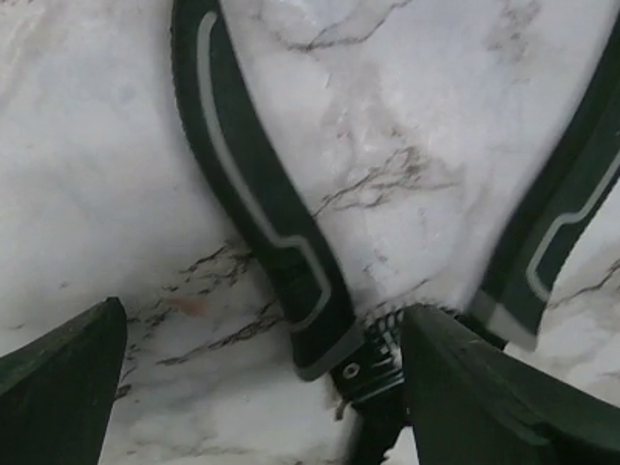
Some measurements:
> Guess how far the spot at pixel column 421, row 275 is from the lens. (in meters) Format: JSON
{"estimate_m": 0.168}
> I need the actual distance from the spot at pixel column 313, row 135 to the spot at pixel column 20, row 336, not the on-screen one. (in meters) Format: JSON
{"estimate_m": 0.087}
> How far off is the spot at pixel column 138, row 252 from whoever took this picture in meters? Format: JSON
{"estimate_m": 0.147}
